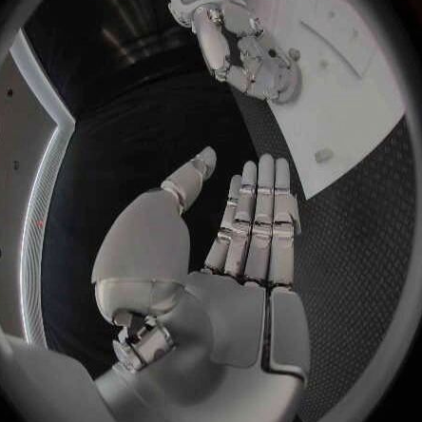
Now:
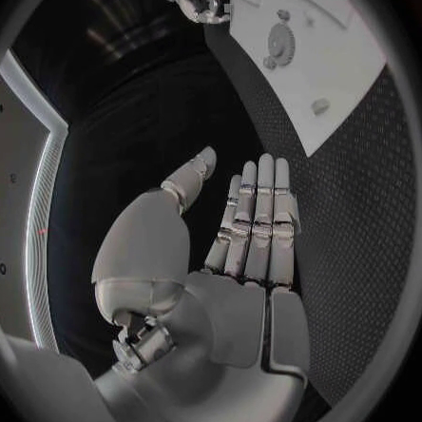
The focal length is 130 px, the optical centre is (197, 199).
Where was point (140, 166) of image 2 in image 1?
[143, 176]
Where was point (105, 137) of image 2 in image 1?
[112, 140]
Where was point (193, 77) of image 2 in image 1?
[202, 92]
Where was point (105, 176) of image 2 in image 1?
[107, 179]
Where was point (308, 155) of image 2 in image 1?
[307, 198]
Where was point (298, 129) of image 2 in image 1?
[300, 171]
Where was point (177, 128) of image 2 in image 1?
[182, 143]
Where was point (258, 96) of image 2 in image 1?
[263, 127]
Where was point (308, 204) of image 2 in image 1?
[302, 243]
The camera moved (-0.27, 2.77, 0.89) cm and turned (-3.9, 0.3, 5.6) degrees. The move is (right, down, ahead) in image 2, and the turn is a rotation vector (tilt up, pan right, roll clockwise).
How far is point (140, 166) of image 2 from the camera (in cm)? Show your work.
Match in image 1: (143, 176)
Lens distortion: too large to triangulate
Estimated depth ≈ 76.6 cm
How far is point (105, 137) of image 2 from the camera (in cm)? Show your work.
Match in image 1: (112, 140)
Lens distortion: too large to triangulate
Estimated depth ≈ 92.3 cm
